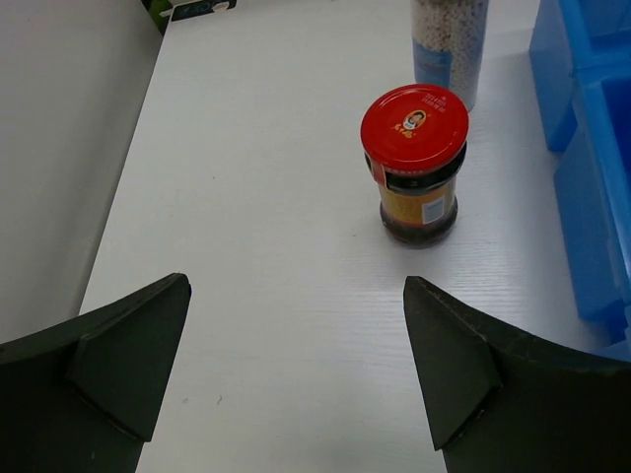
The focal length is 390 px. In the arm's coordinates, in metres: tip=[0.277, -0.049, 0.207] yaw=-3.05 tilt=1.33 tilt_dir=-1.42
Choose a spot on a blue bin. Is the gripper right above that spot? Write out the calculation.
Blue bin: pixel (588, 246)
Spot straight below the gripper: (359, 357)
Gap right in the image ~ 0.168 m
Gap up in the image ~ 0.061 m
Image right, in the arm's axes = (cos(yaw), sin(yaw)) = (cos(-3.05), sin(-3.05)) = (-0.996, -0.091)
Image up, in the arm's axes = (-sin(yaw), cos(yaw)) = (0.091, -0.996)
Move = gap right * image right + gap up * image up = 0.168 * (-0.996, -0.091) + 0.061 * (0.091, -0.996) = (-0.162, -0.076) m
New position = tip + move = (0.277, -0.049) + (-0.162, -0.076) = (0.115, -0.125) m
Distance to move = sqrt((-0.162)**2 + (-0.076)**2) = 0.179 m
Lined up (within 0.02 m)? 0.179 >= 0.02, so no
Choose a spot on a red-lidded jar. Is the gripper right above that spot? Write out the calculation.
Red-lidded jar: pixel (415, 128)
Spot straight below the gripper: (359, 357)
Gap right in the image ~ 0.058 m
Gap up in the image ~ 0.115 m
Image right, in the arm's axes = (cos(yaw), sin(yaw)) = (cos(-3.05), sin(-3.05)) = (-0.996, -0.091)
Image up, in the arm's axes = (-sin(yaw), cos(yaw)) = (0.091, -0.996)
Move = gap right * image right + gap up * image up = 0.058 * (-0.996, -0.091) + 0.115 * (0.091, -0.996) = (-0.047, -0.120) m
New position = tip + move = (0.277, -0.049) + (-0.047, -0.120) = (0.230, -0.169) m
Distance to move = sqrt((-0.047)**2 + (-0.120)**2) = 0.129 m
Lined up (within 0.02 m)? 0.129 >= 0.02, so no
